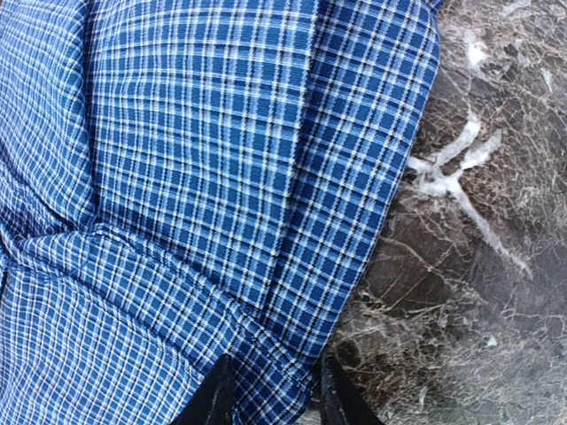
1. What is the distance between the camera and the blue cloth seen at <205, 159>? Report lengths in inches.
3.6
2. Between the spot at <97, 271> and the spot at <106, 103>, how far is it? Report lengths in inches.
2.5
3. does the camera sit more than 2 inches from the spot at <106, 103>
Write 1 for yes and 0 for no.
1
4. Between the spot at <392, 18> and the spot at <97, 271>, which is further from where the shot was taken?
spot at <97, 271>
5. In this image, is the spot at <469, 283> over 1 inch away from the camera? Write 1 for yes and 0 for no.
1
